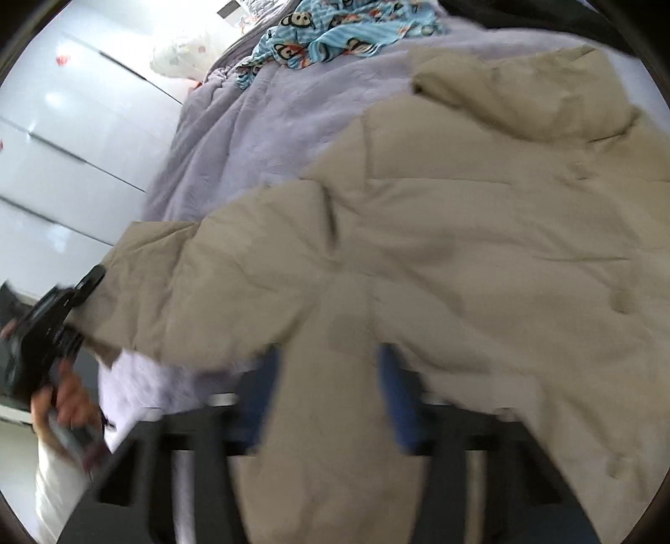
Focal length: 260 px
### Check which of pixel (248, 447) and the lilac bedspread at (268, 125) is farther from the camera.
A) pixel (248, 447) B) the lilac bedspread at (268, 125)
B)

### Pixel (254, 415) and pixel (257, 136): which one is nearer to the camera?
A) pixel (254, 415) B) pixel (257, 136)
A)

### Looking at this photo, what's the depth of pixel (194, 179)?
A) 233 mm B) 424 mm
B)

### What depth does the camera see pixel (166, 124) at?
A) 618 mm B) 1334 mm
B)

